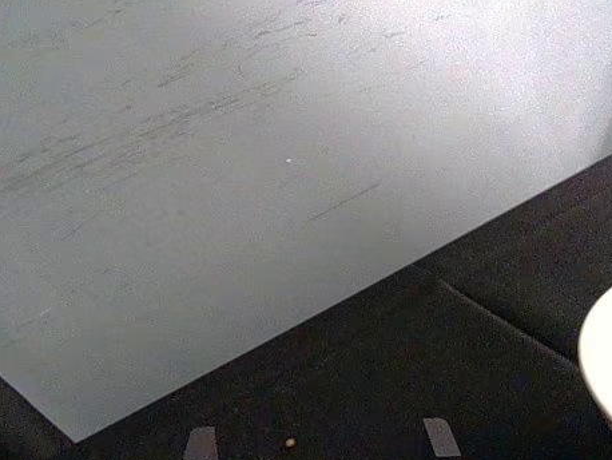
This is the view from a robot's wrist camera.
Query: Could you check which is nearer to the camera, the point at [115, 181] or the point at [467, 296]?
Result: The point at [467, 296].
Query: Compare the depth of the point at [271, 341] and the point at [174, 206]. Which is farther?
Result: The point at [174, 206].
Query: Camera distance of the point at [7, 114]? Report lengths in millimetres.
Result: 577 mm.
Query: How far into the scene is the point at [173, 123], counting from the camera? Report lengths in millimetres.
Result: 639 mm.
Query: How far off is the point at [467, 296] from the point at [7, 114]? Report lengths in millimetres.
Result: 520 mm.
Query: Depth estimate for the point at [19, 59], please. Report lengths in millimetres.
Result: 567 mm.
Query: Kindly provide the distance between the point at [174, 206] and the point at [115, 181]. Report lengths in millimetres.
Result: 78 mm.
